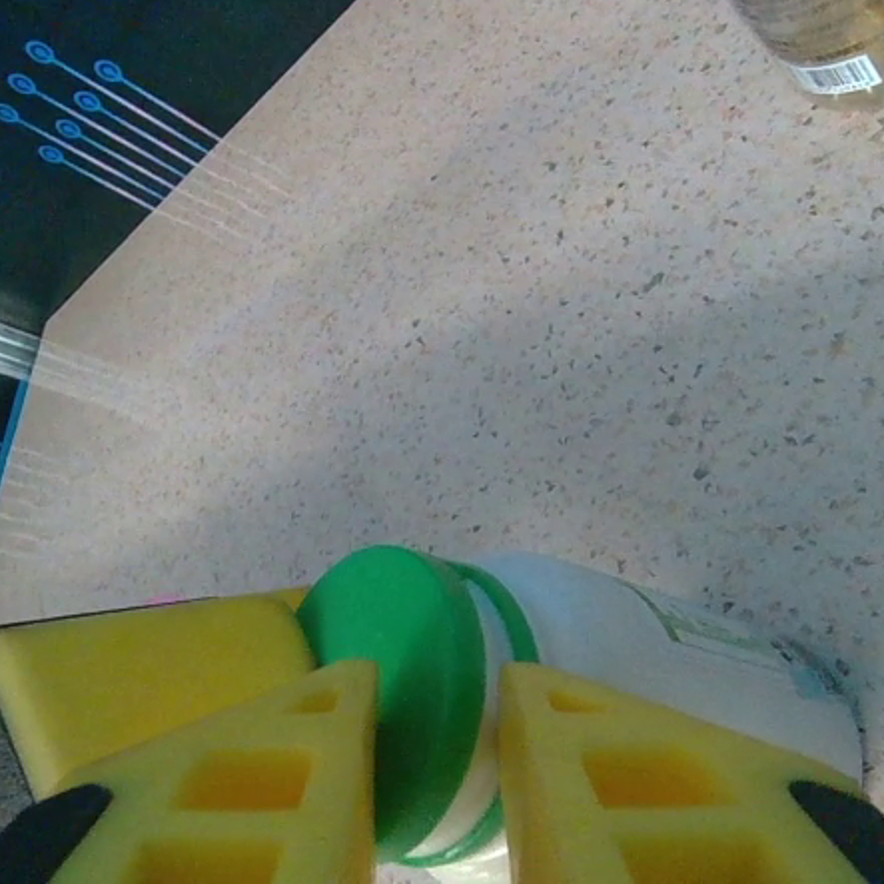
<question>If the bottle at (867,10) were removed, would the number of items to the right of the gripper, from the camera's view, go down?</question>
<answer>Yes.</answer>
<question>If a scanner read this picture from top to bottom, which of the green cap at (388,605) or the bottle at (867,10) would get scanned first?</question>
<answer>The bottle.</answer>
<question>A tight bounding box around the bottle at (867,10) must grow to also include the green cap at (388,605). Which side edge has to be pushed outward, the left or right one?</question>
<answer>Left.</answer>
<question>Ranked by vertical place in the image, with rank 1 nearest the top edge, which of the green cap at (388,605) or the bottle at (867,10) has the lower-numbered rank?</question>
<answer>The bottle.</answer>
